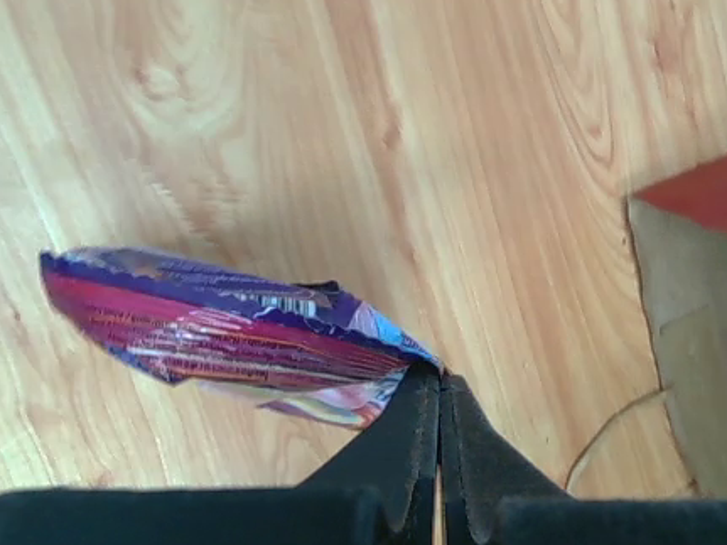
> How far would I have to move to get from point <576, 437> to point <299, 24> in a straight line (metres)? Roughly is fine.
About 0.25 m apart.
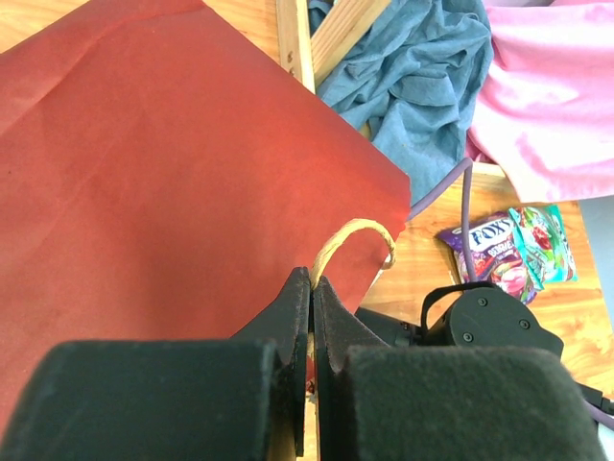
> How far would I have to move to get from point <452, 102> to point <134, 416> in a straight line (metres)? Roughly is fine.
About 0.51 m apart.
